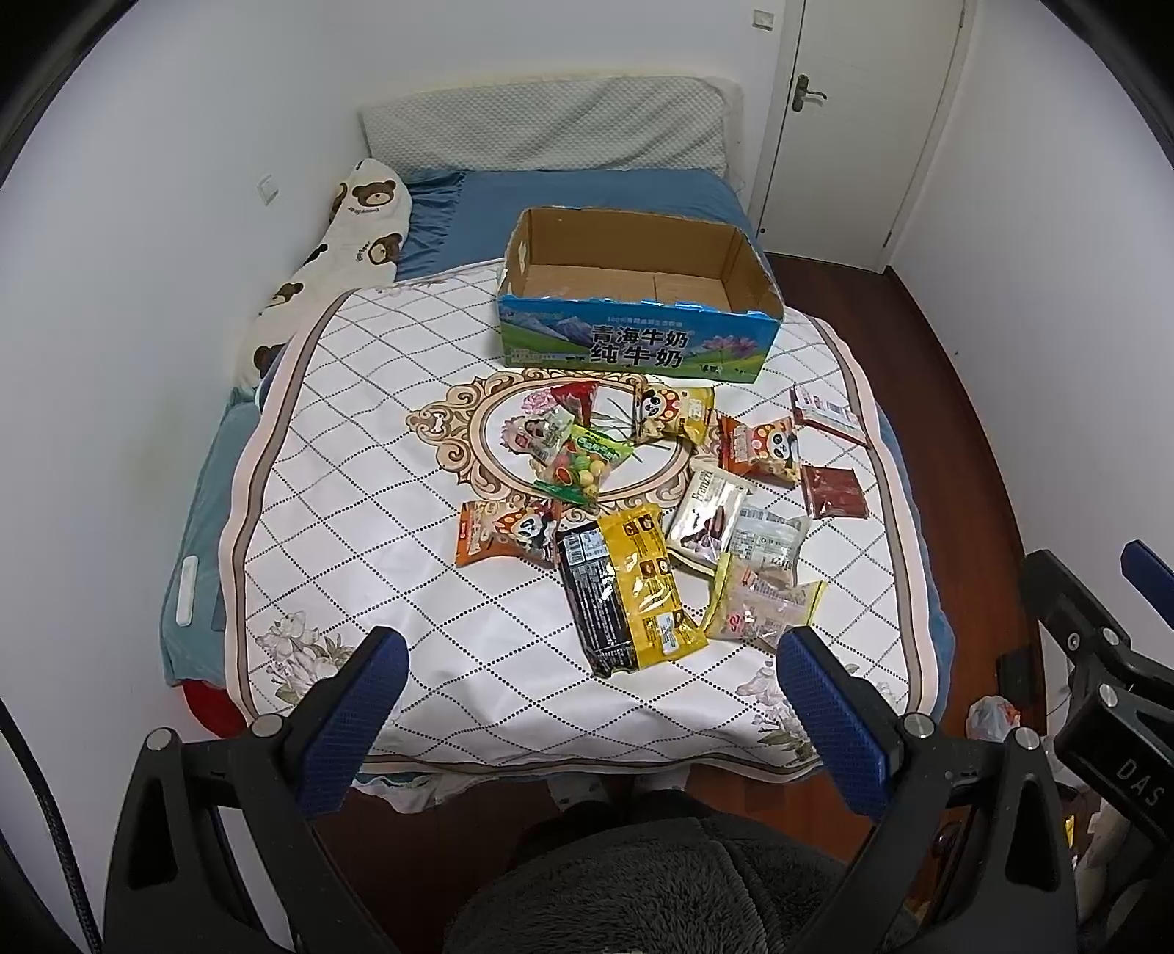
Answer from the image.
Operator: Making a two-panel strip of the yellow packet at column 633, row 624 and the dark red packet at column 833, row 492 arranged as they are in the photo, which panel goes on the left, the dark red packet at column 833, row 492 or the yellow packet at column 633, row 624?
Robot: The yellow packet
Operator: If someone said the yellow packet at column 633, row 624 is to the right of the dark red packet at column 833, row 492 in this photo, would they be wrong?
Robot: Yes
